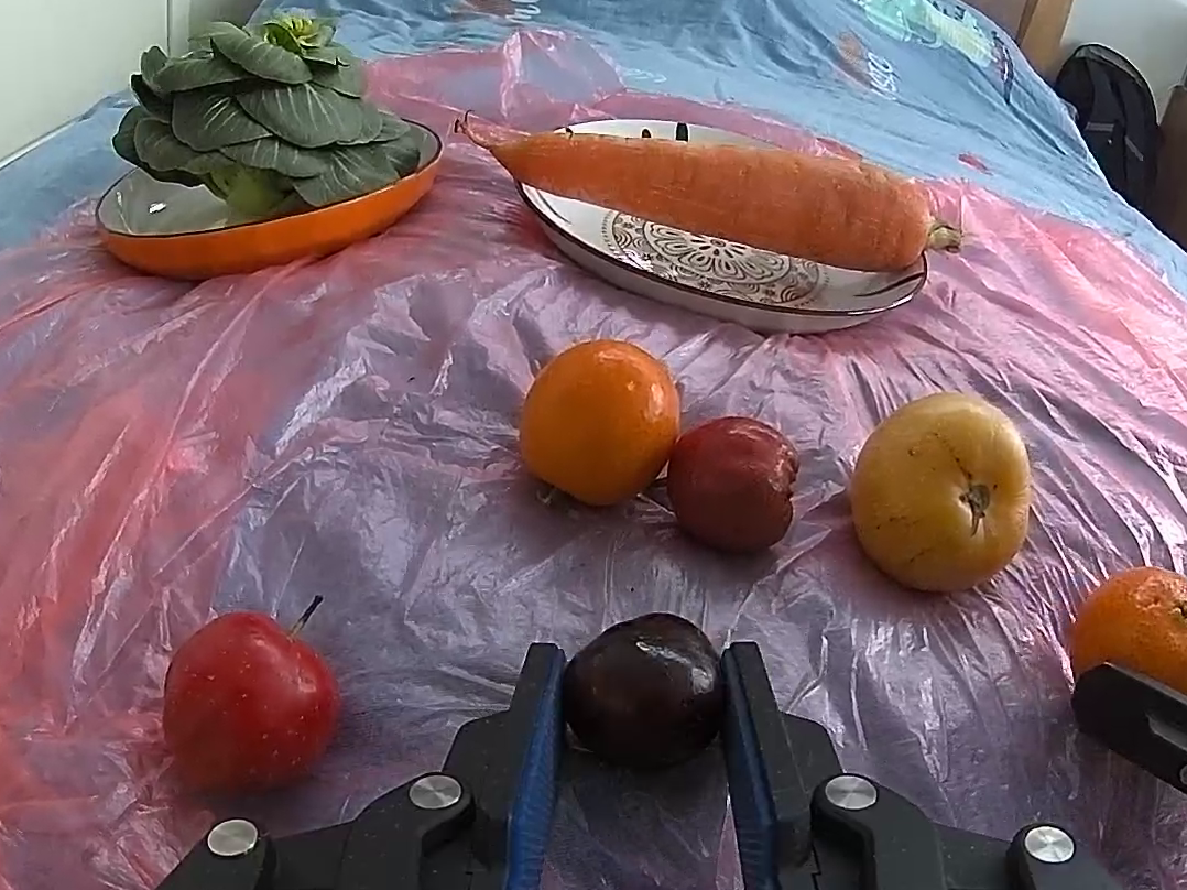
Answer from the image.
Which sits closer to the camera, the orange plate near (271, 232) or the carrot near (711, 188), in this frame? orange plate
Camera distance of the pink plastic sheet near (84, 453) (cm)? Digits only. 12.3
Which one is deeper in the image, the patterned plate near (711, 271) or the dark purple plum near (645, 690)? patterned plate
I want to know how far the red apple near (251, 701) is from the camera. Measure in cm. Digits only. 9.3
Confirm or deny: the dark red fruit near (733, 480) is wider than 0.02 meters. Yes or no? yes
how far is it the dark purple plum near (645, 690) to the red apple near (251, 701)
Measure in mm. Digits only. 65
